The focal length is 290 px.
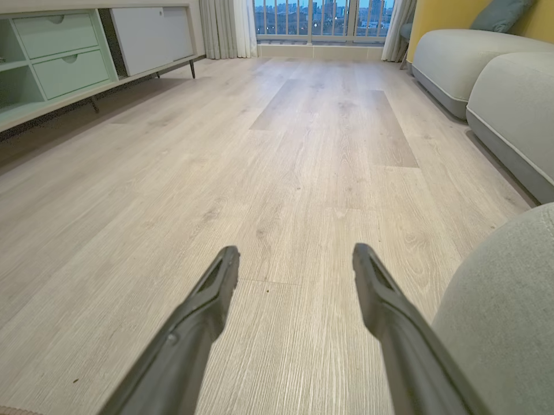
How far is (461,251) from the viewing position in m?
0.671

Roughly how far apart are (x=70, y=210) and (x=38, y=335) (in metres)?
0.449

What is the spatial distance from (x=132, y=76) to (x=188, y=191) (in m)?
1.122

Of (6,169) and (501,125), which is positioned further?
(6,169)

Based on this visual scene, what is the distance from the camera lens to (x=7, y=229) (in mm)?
825

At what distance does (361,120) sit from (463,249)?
3.349ft

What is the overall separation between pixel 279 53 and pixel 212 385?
12.112ft

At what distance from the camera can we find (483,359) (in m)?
0.245

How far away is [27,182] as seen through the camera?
1054mm

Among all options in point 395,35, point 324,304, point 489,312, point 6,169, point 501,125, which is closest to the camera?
point 489,312

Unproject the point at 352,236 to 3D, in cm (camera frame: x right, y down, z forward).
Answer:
(19.8, 7.6, 74.0)

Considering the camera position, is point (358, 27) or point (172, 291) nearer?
point (172, 291)

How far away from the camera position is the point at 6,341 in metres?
0.539

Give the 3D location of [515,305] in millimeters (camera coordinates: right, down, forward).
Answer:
(197, 81, 223)

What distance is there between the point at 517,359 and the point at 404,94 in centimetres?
206.2

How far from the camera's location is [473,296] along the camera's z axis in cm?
28.2

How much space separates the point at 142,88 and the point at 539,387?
2597mm

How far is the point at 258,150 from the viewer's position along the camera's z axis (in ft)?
4.017

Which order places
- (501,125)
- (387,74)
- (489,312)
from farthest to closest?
(387,74) → (501,125) → (489,312)

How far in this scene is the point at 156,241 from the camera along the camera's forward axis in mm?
757

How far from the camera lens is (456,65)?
4.521 ft

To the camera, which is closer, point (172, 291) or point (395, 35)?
point (172, 291)

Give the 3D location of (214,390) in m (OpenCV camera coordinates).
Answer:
(-0.098, 0.288, 0.454)
